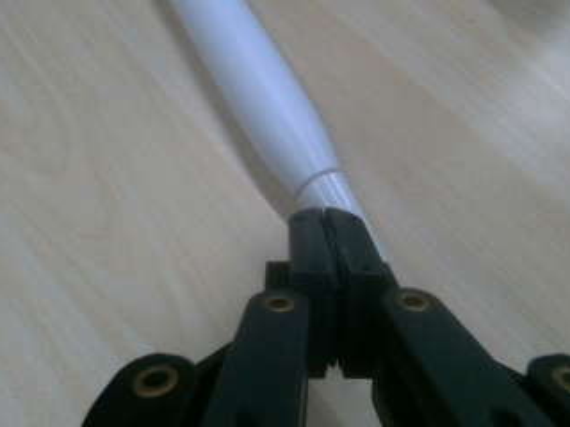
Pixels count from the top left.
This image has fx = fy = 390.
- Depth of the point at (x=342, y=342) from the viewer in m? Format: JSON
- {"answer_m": 0.077}
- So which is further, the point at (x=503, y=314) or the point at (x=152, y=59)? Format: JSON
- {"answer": "point at (x=152, y=59)"}
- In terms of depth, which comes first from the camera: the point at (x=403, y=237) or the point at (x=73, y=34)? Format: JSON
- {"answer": "point at (x=403, y=237)"}
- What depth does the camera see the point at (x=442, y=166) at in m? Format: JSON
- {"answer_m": 0.139}
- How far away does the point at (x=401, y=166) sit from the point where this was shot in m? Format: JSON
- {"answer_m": 0.138}
